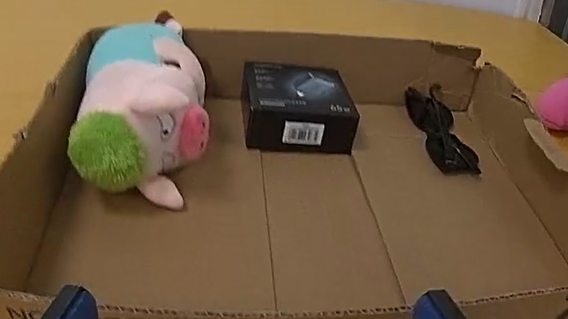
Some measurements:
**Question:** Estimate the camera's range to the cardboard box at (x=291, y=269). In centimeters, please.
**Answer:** About 33.6 centimeters

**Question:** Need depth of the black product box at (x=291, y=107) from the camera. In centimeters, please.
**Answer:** About 42.9 centimeters

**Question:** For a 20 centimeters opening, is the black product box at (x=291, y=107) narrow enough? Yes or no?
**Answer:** Yes

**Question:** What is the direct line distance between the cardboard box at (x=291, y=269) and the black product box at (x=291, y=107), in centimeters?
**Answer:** About 15.3 centimeters

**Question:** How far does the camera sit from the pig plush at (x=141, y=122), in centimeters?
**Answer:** About 33.9 centimeters

